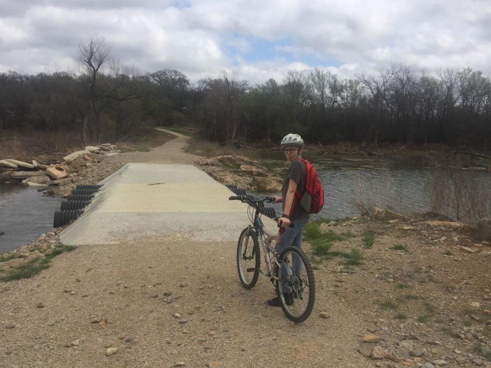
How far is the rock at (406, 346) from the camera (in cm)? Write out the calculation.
Edge pixels: (398, 344), (413, 344)
True size ≈ 13.3 cm
Size in the image = 413 - 398 = 15 px
Focal length ≈ 380 px
Distance = focal length × true size / size in the image = 380 × 13.3 / 15 = 336.9 cm
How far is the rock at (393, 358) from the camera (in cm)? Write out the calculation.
Edge pixels: (385, 354), (400, 360)
True size ≈ 13.7 cm
Size in the image = √((400 - 385)² + (360 - 354)²) = 16 px
Distance = focal length × true size / size in the image = 380 × 13.7 / 16 = 325.4 cm
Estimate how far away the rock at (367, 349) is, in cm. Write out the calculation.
Edge pixels: (371, 343), (365, 357)
True size ≈ 13.5 cm
Size in the image = √((371 - 365)² + (357 - 343)²) = 15 px
Distance = focal length × true size / size in the image = 380 × 13.5 / 15 = 342.0 cm
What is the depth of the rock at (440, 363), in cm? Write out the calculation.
Edge pixels: (430, 362), (448, 363)
True size ≈ 14.0 cm
Size in the image = √((448 - 430)² + (363 - 362)²) = 18 px
Distance = focal length × true size / size in the image = 380 × 14.0 / 18 = 295.6 cm
